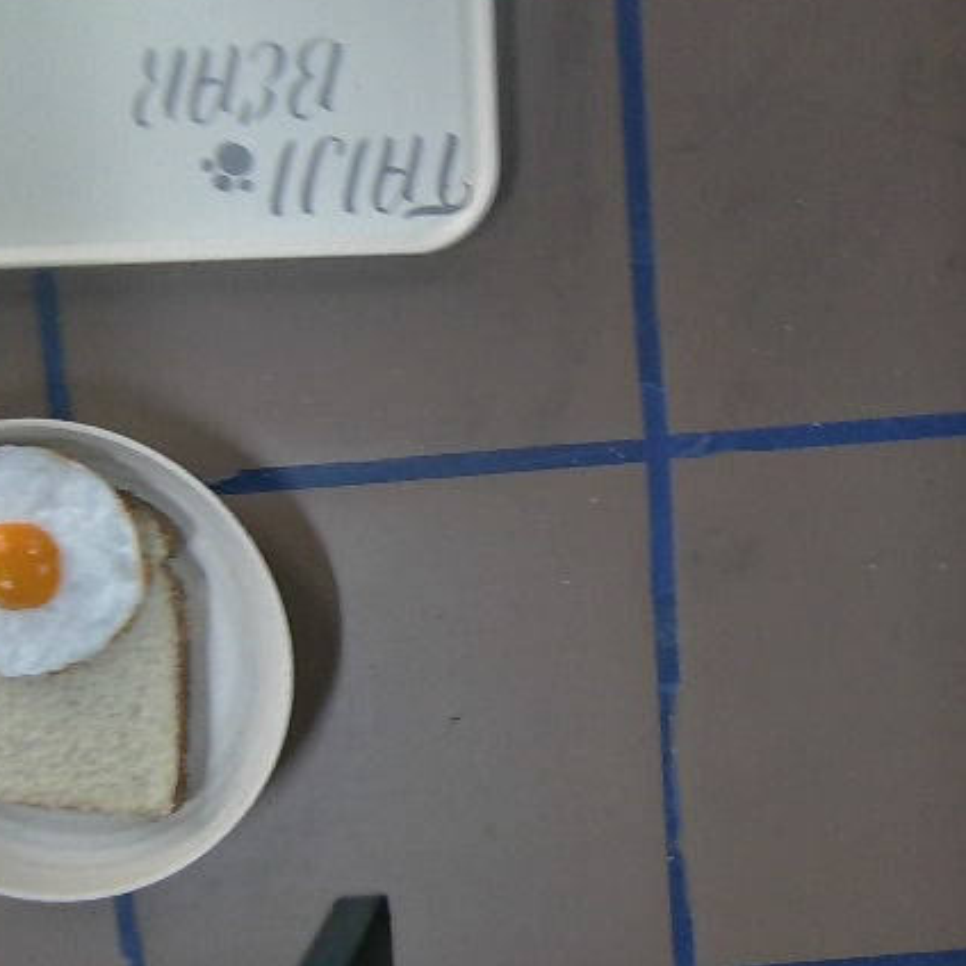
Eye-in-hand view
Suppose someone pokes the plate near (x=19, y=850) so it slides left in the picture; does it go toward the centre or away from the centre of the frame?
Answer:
Away from the centre.
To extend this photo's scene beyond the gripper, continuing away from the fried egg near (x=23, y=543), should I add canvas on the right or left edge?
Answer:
Right.
